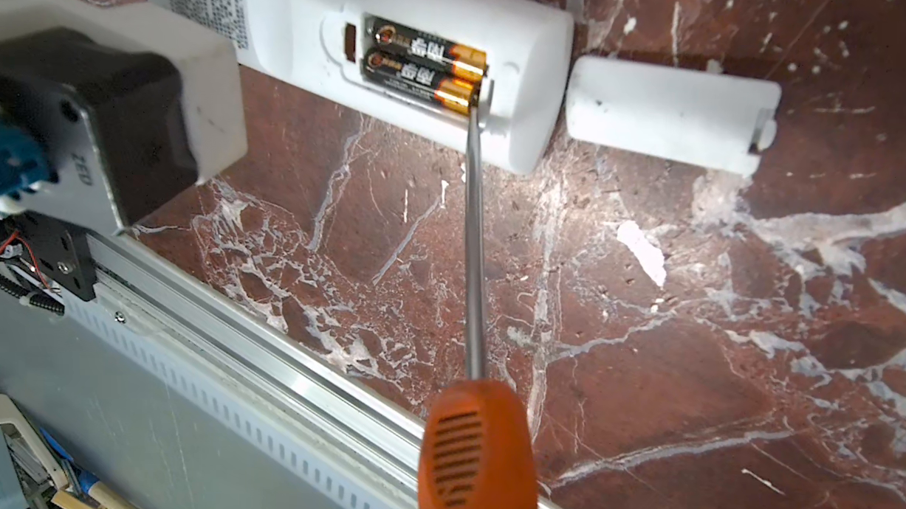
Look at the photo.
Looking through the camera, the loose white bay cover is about 0.152 m away.
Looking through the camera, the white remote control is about 0.177 m away.
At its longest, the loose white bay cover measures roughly 0.062 m.
